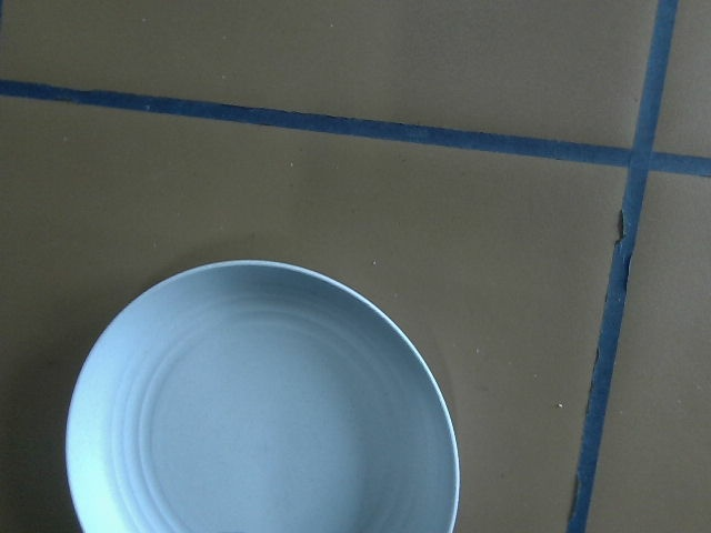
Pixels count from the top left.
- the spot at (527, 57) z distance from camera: 28 centimetres
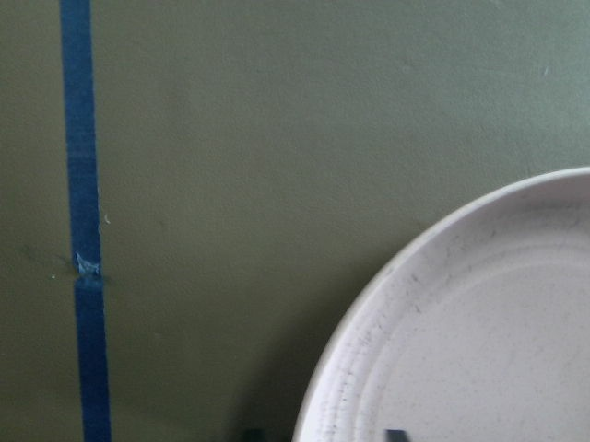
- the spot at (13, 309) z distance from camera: 15 centimetres
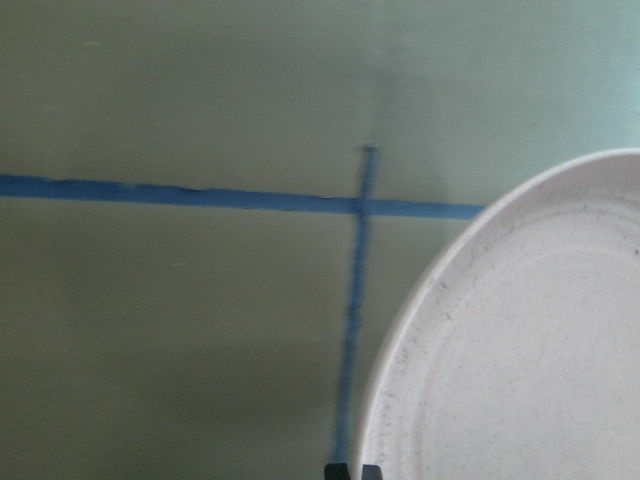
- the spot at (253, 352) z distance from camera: 26 centimetres
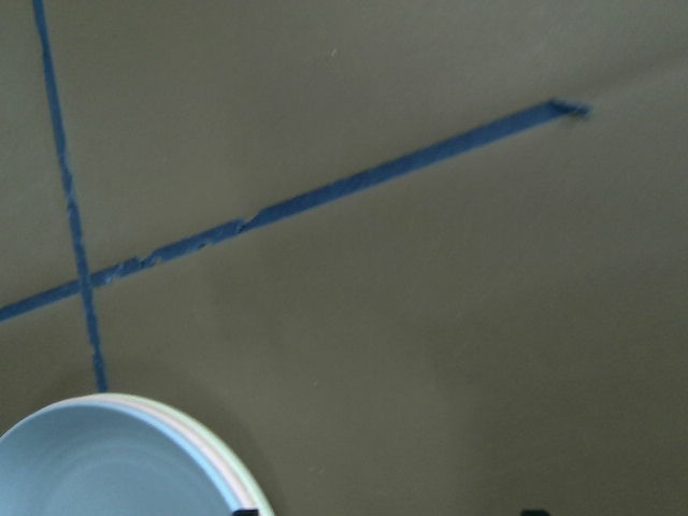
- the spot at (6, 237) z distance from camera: 36 centimetres
